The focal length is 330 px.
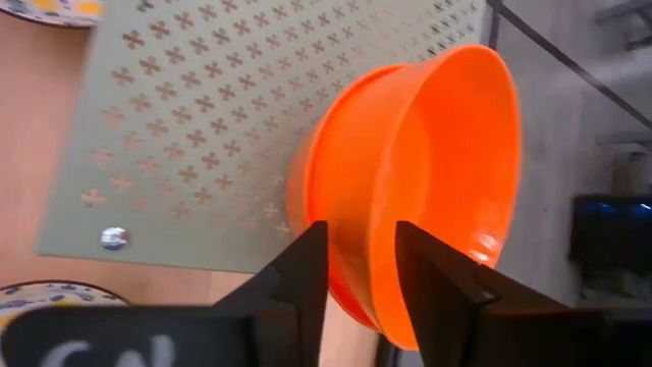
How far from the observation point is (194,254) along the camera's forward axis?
143mm

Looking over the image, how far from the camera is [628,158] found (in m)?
2.75

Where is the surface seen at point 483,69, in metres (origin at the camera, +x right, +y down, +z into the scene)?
(0.071, -0.051, 0.147)

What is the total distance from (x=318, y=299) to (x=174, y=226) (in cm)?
8.3

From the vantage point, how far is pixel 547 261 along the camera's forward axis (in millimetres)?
2083

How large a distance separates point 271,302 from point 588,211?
8.792 ft

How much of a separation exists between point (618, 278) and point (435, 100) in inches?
100.57

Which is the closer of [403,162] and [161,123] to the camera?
[161,123]

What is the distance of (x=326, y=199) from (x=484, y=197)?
11.6 centimetres

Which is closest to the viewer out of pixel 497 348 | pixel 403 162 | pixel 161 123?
pixel 497 348

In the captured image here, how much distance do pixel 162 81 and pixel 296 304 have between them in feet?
0.39

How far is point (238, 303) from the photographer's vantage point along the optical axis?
2.21 inches

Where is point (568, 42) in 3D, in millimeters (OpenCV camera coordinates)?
(1739, -1005, 2319)

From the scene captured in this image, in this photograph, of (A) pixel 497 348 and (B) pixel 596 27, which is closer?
(A) pixel 497 348

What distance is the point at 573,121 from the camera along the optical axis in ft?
7.62

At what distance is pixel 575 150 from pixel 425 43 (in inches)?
107.03

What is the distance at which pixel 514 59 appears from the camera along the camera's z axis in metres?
1.97

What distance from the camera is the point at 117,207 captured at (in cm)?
12.9

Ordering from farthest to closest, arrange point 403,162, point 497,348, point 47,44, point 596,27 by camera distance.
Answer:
point 596,27
point 47,44
point 403,162
point 497,348

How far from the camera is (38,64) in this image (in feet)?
0.73

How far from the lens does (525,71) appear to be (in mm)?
2023

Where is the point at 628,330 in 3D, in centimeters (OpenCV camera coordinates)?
(3.1, 1.5, 3.4)
